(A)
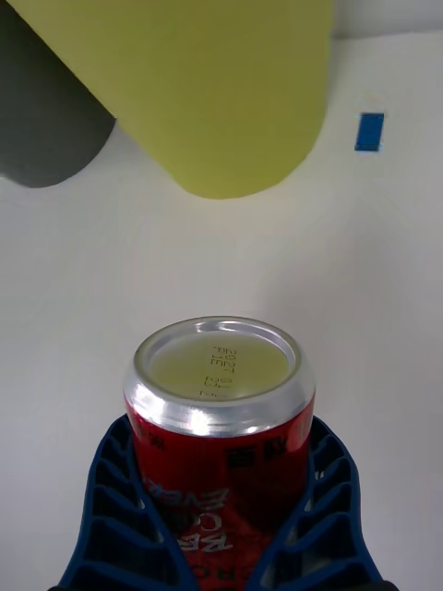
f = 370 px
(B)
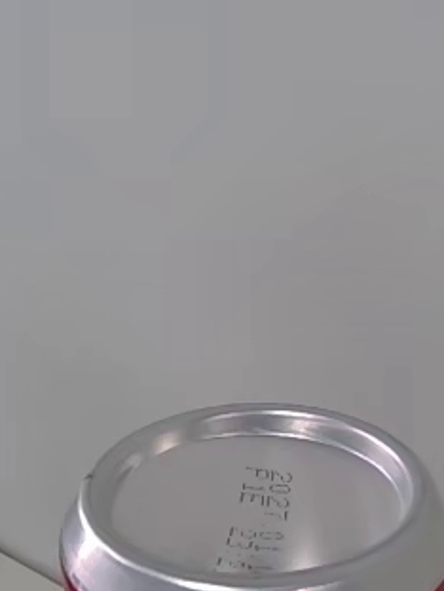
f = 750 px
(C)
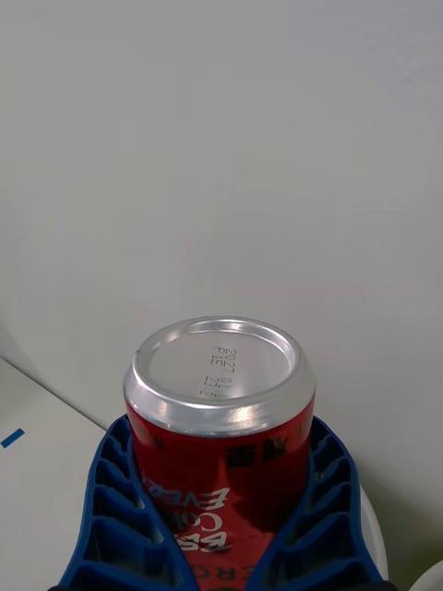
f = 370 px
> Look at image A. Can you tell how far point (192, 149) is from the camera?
About 0.259 meters.
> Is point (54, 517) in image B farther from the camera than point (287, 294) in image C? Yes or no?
Yes.
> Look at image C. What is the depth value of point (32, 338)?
About 0.633 meters.
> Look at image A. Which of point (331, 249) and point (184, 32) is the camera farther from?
Point (331, 249).
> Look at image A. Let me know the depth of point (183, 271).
About 0.303 meters.
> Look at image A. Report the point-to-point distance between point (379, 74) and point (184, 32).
About 0.215 meters.
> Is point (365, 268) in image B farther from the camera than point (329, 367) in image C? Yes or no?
Yes.
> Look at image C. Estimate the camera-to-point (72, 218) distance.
About 0.382 meters.
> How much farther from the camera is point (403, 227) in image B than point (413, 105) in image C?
0.146 meters.
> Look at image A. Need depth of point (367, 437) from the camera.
About 0.238 meters.
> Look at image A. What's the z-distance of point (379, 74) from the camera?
About 0.303 meters.
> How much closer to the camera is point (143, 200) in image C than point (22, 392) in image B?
0.292 meters.
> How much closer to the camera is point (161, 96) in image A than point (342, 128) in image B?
0.112 meters.
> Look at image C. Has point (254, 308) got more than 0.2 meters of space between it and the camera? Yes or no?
Yes.
